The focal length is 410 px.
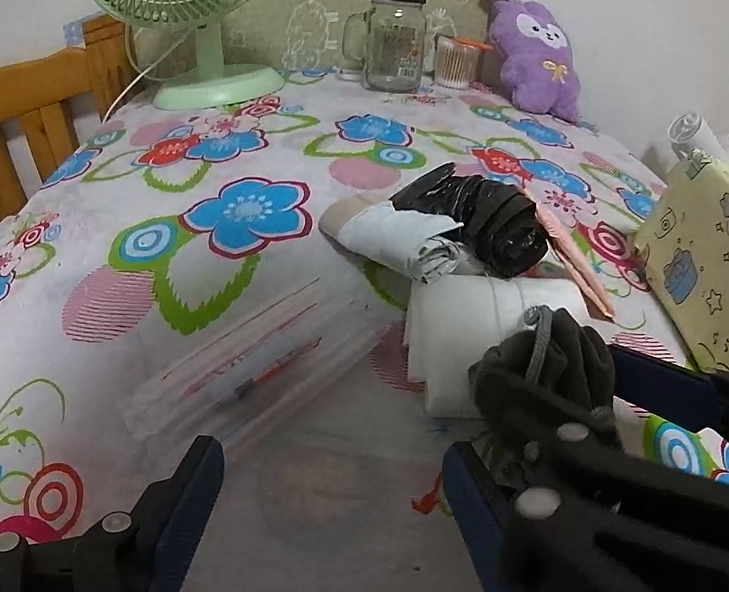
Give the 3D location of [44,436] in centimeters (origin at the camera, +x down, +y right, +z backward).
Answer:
(5.6, -13.4, -12.3)

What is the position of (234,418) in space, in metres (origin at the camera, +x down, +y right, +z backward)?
(0.046, -0.049, -0.144)

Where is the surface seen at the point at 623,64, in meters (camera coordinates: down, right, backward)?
(-0.470, 0.518, -0.583)

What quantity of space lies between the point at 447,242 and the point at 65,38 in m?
0.69

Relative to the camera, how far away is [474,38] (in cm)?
56.0

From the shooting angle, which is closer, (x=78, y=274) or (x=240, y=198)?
(x=78, y=274)

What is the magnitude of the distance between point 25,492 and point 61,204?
9.59 inches

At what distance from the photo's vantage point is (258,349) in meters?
0.17

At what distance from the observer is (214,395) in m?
0.15

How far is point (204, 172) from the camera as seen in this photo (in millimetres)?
288

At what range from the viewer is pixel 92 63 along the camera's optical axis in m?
0.44

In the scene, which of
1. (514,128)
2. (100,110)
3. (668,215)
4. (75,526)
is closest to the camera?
(75,526)

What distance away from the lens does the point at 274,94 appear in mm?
452

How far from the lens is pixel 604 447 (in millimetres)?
65

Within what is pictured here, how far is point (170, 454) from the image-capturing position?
0.424ft

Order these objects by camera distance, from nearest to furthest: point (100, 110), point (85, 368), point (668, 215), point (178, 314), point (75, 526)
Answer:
point (75, 526) < point (85, 368) < point (178, 314) < point (668, 215) < point (100, 110)

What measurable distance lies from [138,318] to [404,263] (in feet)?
0.43

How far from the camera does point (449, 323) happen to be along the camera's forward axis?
0.512 ft

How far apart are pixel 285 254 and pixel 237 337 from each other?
0.203 feet

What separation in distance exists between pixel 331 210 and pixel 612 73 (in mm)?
740

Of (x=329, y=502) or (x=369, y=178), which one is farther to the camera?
(x=369, y=178)

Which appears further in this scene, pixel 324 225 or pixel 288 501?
pixel 324 225

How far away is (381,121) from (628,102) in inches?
25.14
